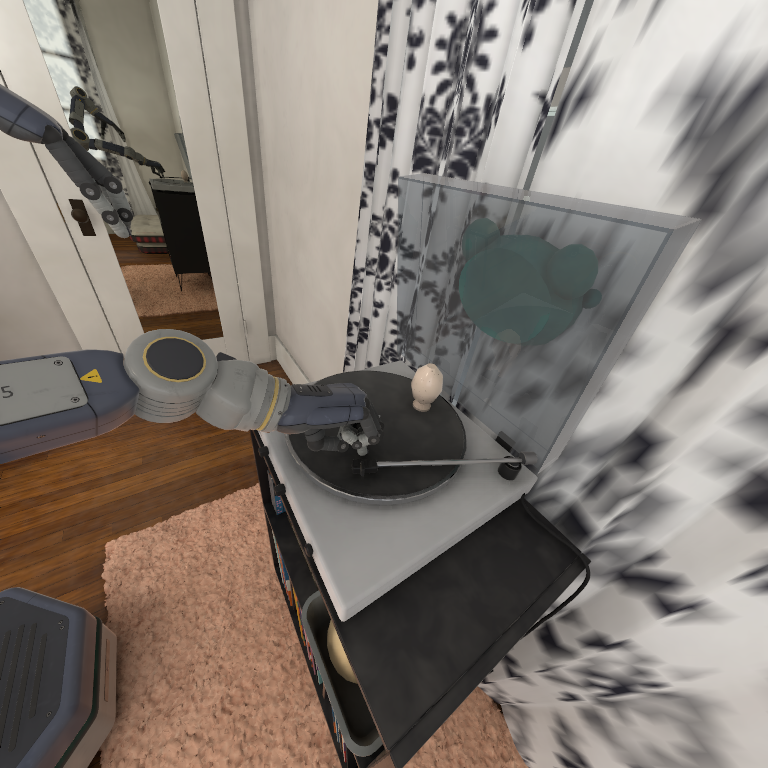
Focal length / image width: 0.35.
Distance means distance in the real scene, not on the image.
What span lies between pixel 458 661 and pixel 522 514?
22.5cm

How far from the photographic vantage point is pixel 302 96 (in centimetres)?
105.4

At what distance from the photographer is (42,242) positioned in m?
1.280

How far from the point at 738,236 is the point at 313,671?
1.098 meters

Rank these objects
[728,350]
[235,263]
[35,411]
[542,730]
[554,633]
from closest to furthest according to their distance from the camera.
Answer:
1. [35,411]
2. [728,350]
3. [554,633]
4. [542,730]
5. [235,263]

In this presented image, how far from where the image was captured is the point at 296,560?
0.645 metres

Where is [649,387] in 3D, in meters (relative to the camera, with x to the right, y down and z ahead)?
(0.325, 0.004, 0.373)

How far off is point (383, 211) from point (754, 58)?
572 millimetres

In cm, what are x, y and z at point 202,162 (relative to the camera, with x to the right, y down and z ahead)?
(-84.4, -103.0, 141.7)

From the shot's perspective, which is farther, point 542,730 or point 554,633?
point 542,730

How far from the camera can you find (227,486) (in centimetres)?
135.3

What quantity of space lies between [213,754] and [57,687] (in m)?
0.397

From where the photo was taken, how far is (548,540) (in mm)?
446

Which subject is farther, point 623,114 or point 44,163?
point 44,163

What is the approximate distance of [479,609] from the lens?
14.30 inches

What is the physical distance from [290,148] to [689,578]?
5.406ft

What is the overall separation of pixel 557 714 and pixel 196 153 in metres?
2.251

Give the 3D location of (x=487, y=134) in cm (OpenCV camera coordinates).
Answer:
(16.1, -38.9, 47.5)

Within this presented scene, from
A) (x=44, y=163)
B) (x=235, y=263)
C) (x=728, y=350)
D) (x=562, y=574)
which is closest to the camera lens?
(x=728, y=350)

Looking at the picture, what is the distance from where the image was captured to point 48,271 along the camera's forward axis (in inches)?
52.58

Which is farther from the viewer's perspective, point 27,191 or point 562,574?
point 27,191

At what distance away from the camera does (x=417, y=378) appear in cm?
49.9

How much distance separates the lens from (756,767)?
1.177ft
